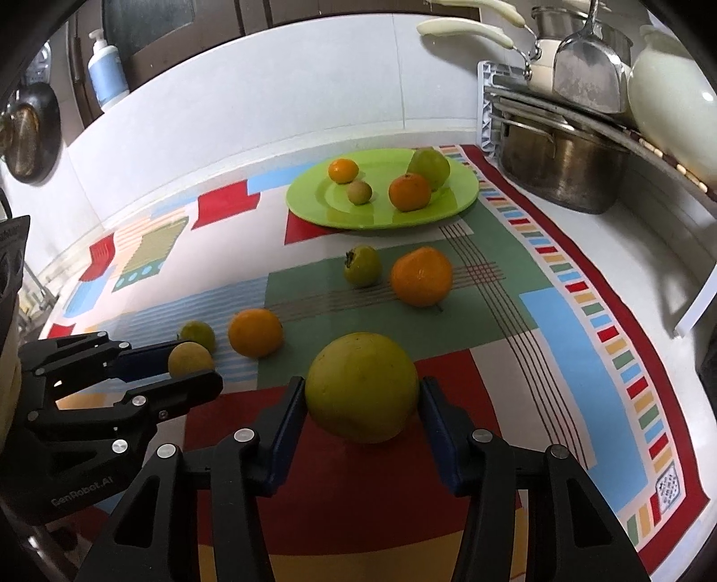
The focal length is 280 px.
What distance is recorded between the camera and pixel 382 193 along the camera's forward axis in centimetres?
29.4

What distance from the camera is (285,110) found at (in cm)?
31.4

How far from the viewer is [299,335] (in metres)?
0.183

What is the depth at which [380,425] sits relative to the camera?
0.099 metres

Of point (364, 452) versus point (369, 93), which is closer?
point (364, 452)

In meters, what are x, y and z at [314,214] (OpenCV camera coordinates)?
(-0.047, -0.091, 0.257)

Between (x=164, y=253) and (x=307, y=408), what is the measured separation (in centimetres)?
32.8

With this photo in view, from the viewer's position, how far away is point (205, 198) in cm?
35.5

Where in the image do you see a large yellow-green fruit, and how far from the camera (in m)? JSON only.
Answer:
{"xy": [362, 387], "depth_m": 0.098}

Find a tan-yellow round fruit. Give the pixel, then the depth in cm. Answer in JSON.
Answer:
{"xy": [188, 358], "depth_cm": 12.6}

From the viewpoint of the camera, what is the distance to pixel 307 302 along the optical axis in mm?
203

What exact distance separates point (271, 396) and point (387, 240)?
0.534ft

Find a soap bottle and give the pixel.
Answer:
[105,72]

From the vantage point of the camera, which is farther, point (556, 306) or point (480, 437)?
point (556, 306)

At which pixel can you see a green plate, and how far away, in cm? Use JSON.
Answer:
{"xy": [456, 201], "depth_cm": 24.4}

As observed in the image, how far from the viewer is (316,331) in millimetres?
184

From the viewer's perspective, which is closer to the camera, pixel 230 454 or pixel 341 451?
pixel 230 454

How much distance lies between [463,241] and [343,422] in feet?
0.631

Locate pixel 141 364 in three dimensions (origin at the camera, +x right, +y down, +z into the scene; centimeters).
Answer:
(-12.6, 3.2, 11.8)

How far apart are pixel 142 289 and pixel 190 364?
0.218 meters

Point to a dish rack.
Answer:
[558,108]

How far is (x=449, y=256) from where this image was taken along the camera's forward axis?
218mm
